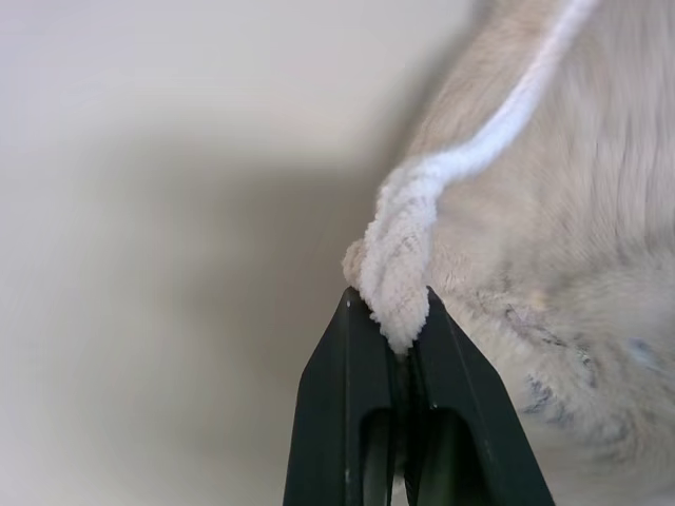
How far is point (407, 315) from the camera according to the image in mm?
70

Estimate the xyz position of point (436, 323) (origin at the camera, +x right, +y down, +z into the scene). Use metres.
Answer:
(0.017, 0.012, 0.070)

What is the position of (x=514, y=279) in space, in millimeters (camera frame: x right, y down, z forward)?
(51, 7, 121)

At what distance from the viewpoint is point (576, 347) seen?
117mm

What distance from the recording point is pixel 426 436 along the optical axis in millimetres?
62

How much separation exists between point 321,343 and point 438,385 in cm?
2.0

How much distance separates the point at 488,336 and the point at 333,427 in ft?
0.222

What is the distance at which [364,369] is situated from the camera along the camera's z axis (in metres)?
0.064

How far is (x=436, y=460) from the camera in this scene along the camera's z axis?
2.50 inches

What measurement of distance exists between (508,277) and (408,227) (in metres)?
0.059

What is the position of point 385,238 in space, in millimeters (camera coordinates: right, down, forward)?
(9, -3, 75)

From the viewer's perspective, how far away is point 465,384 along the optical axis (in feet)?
0.209

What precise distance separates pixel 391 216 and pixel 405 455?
41 mm

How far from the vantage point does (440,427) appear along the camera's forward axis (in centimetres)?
6.1

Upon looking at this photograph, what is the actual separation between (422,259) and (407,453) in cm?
3.2

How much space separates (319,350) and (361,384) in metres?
0.010

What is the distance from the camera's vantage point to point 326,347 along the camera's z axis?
0.069 m

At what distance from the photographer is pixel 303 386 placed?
0.214 feet
